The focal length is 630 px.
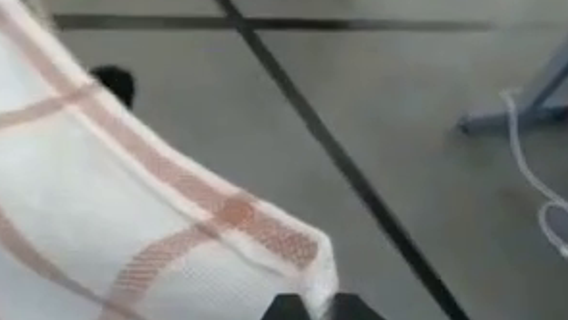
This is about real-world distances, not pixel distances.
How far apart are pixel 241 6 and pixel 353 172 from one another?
810mm

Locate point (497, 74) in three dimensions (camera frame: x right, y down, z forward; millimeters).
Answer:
(936, -369, 2838)

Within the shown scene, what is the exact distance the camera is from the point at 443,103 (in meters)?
2.453

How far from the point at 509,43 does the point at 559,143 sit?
2.239 ft

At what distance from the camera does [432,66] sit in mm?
2628

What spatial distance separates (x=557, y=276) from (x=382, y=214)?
2.083 ft

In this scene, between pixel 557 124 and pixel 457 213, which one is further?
pixel 557 124

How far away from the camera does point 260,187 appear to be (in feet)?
5.629

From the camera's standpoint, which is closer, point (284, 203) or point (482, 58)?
point (284, 203)

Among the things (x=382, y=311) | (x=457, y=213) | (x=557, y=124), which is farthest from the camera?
(x=557, y=124)

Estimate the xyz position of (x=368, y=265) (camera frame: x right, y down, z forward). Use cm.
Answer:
(22.6, 28.4, 167.1)

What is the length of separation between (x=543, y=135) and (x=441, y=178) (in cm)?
76.9

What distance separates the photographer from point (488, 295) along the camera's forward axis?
1793 mm

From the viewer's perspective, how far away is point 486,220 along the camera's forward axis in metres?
2.038

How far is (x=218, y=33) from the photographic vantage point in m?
2.164

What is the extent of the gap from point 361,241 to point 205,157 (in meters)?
0.489

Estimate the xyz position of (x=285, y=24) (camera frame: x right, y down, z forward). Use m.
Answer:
(0.004, -0.499, 2.388)

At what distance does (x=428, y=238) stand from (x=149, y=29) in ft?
3.561

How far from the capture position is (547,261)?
2033 mm

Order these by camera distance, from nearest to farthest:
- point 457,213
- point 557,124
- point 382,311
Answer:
1. point 382,311
2. point 457,213
3. point 557,124

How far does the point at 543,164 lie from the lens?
2.460m

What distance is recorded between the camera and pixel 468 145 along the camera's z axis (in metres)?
2.320

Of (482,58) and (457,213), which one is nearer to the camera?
(457,213)
